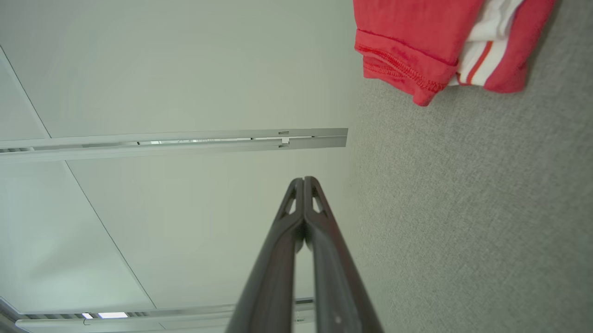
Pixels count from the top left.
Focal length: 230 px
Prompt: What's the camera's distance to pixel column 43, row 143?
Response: about 75.3 centimetres

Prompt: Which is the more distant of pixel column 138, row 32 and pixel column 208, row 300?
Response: pixel column 208, row 300

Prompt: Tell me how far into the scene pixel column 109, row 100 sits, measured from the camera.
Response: about 70.2 centimetres

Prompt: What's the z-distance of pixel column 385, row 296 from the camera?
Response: about 27.8 centimetres

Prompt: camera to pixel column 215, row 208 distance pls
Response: about 94.7 centimetres

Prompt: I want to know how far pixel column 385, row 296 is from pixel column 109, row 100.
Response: about 89.4 centimetres

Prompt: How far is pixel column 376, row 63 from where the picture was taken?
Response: about 21.7 centimetres

